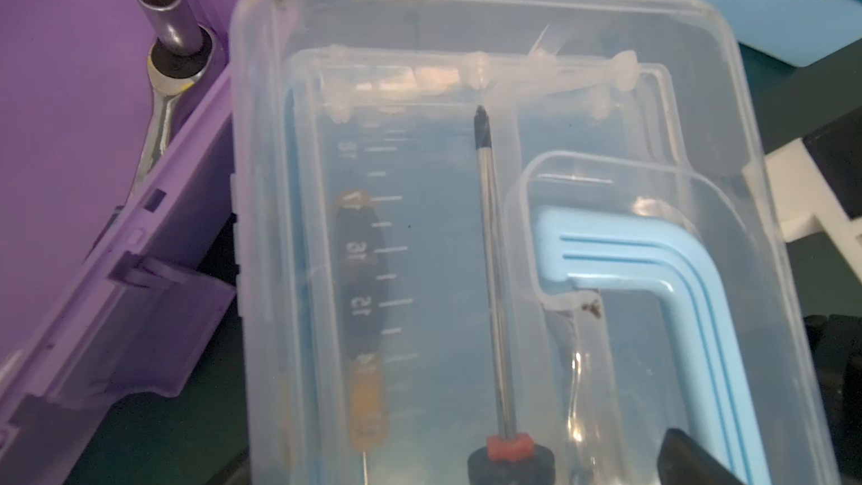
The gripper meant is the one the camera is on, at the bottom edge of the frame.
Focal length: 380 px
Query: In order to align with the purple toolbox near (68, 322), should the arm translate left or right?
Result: Left for the purple toolbox.
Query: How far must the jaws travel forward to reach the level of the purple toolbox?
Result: Approx. 0.9in.
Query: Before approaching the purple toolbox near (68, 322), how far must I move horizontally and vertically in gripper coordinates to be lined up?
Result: It's 4.5in left and 0.9in up in the gripper's frame.
